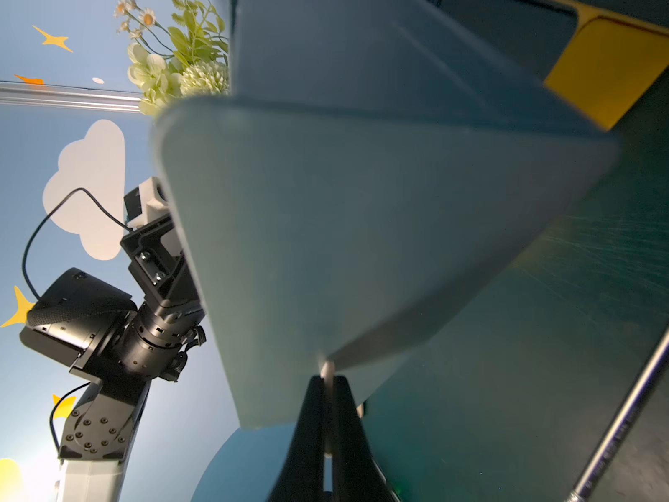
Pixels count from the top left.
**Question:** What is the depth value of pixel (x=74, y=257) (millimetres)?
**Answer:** 605 mm.

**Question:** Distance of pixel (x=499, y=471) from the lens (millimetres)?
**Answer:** 271 mm.

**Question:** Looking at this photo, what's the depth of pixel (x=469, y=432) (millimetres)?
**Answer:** 302 mm.

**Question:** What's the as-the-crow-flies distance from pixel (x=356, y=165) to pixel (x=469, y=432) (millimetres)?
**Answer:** 344 mm.

